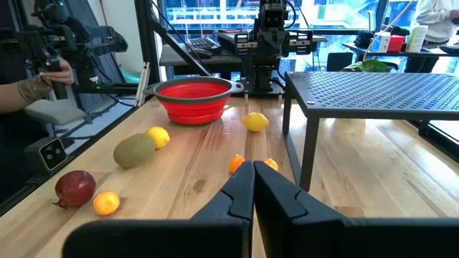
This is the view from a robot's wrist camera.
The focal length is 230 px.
Question: distance from camera to the small orange fruit seen at column 105, row 203? Round it.
Answer: 30 cm

Question: gripper to the small orange fruit seen at column 105, row 203: go left or go right?
Answer: left

Question: Going 20 cm along the direction the fingers point: short of the kiwi seen at column 134, row 150 still?
Answer: yes

Question: Is the target, the kiwi seen at column 134, row 150, left or right of where the fingers are?
Answer: left

